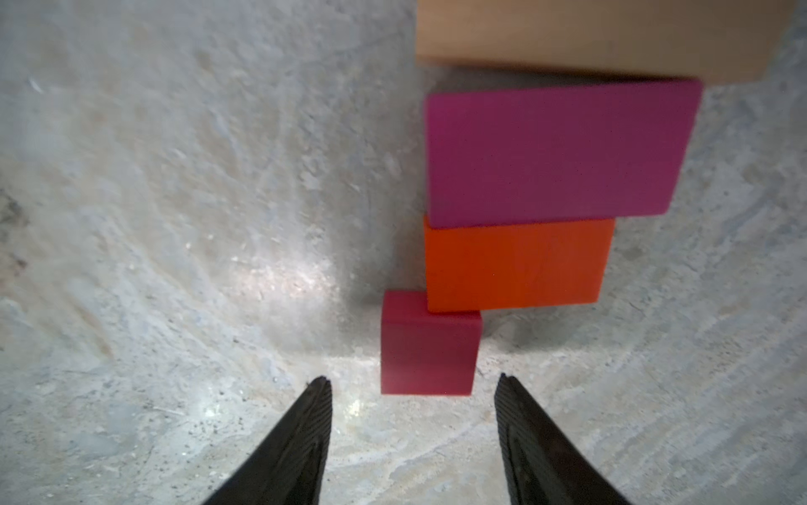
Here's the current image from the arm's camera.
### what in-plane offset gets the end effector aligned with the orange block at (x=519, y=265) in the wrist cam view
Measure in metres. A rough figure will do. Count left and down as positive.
[-0.03, -0.05]

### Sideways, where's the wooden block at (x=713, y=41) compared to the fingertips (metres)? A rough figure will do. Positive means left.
-0.07

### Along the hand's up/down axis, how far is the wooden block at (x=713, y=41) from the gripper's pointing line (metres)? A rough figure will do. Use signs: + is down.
-0.10

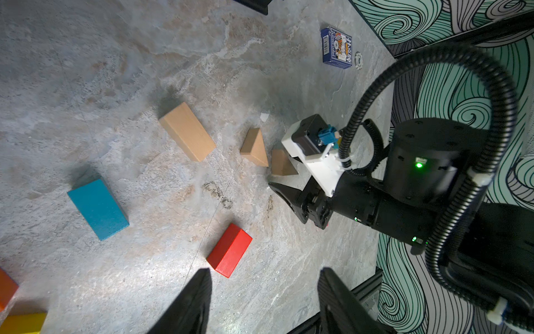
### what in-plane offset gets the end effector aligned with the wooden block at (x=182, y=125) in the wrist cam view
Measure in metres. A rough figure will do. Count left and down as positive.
[+0.09, -0.04]

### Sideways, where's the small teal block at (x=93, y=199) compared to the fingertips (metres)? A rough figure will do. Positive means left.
+0.15

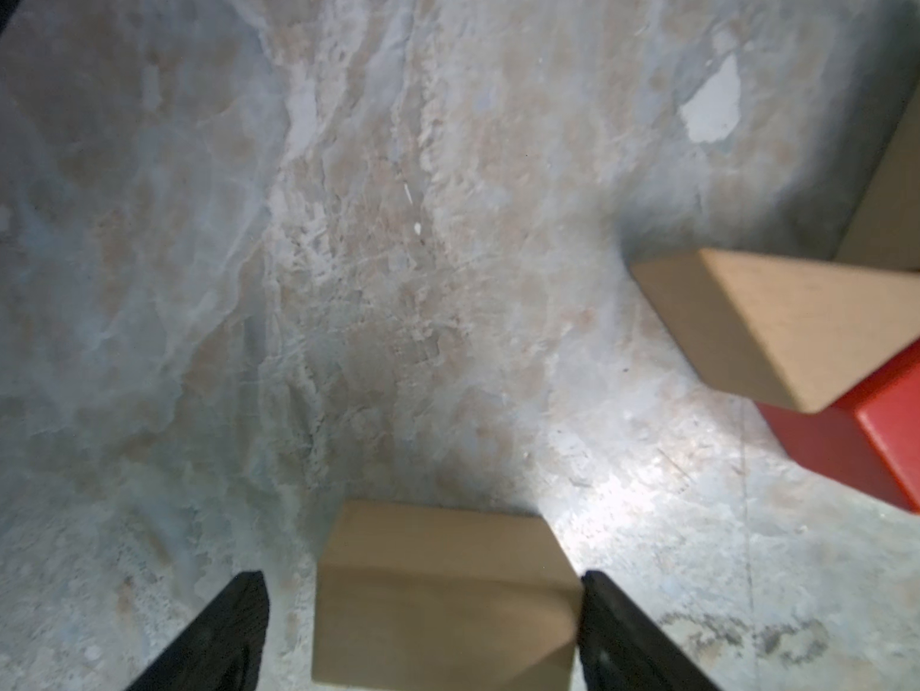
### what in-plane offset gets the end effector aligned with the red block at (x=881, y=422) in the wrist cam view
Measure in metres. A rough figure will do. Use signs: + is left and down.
[-0.10, -0.04]

